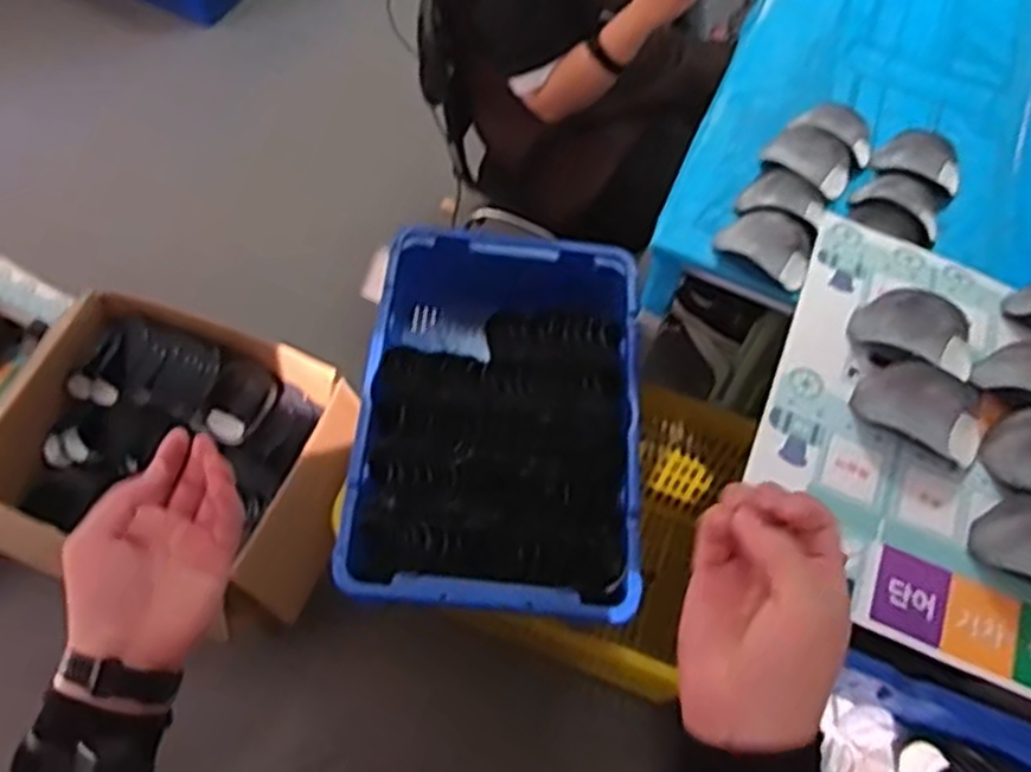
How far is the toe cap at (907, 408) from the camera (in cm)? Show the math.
Endpoints: (859, 379), (981, 440)
True size ≈ 15.2 cm
Apparent size = √((981 - 859)² + (440 - 379)²) = 136 px
Focal length ≈ 870 px
Depth = focal length · true size / apparent size = 870 · 15.2 / 136 = 97.2 cm
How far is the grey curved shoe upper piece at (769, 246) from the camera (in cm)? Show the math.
Endpoints: (717, 233), (803, 282)
True size ≈ 14.7 cm
Apparent size = √((803 - 717)² + (282 - 233)²) = 99 px
Depth = focal length · true size / apparent size = 870 · 14.7 / 99 = 129.2 cm
